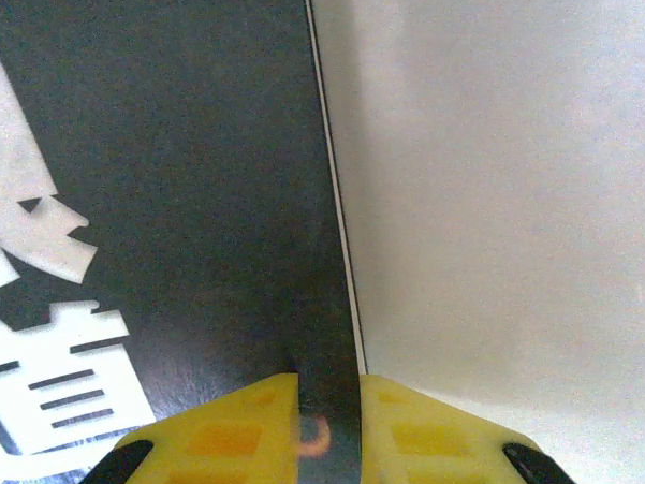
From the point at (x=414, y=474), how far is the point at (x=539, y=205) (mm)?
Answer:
46 mm.
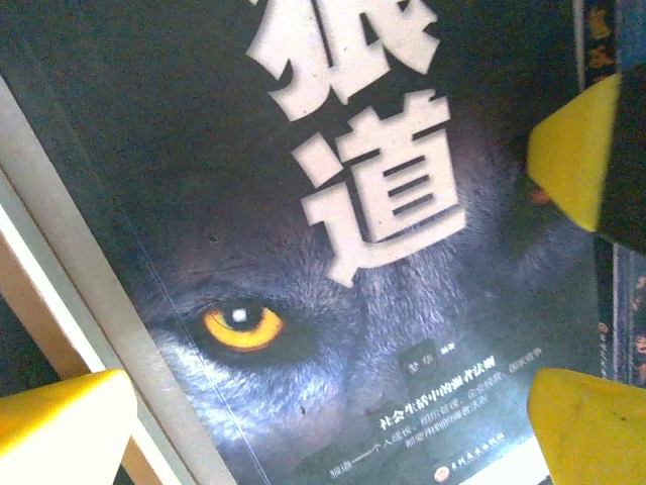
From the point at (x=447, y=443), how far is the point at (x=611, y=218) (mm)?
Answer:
98 mm.
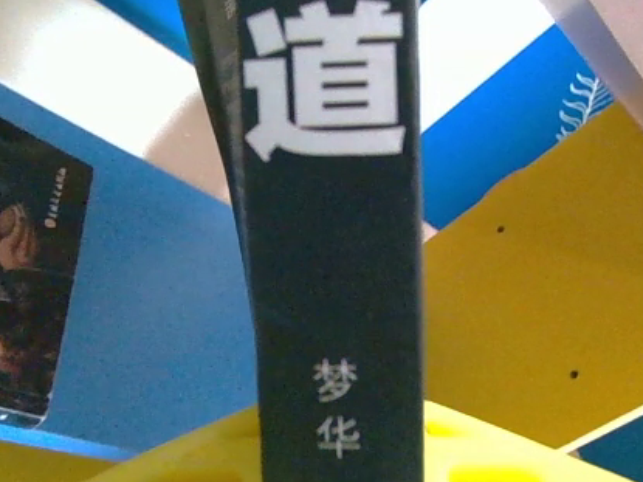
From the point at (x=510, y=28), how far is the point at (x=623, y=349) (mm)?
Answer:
372 mm.
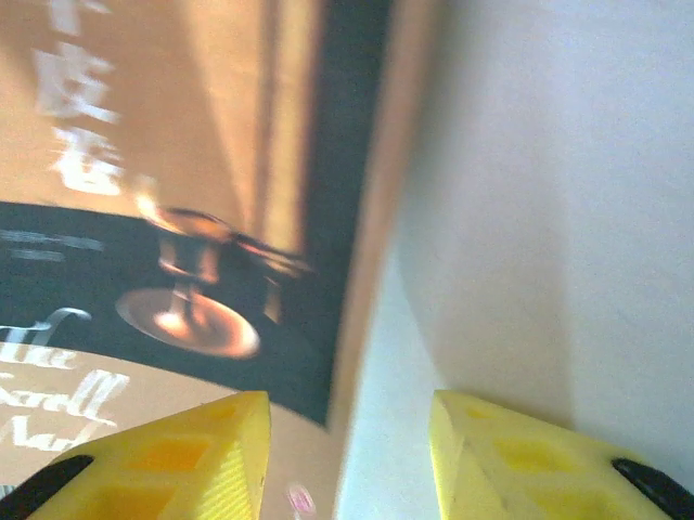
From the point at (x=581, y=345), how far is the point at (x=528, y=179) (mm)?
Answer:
29 mm.
